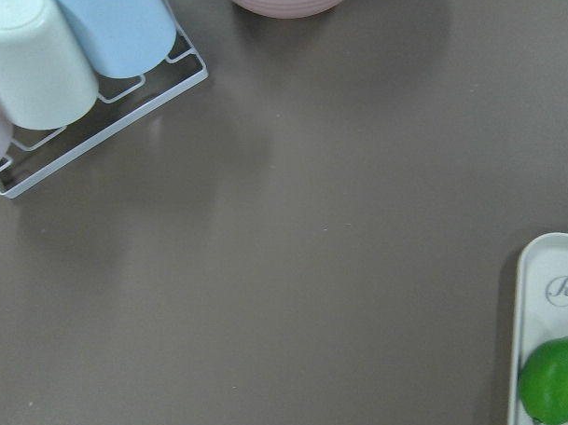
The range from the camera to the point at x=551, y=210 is 39.5 centimetres.
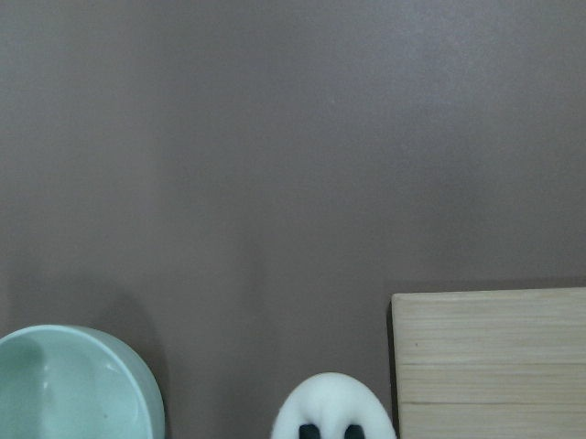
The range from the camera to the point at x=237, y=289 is 30.0 centimetres.
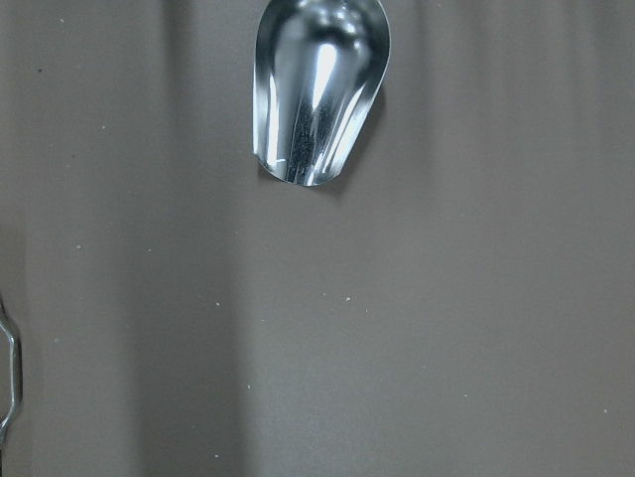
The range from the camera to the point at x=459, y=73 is 36.5 centimetres.
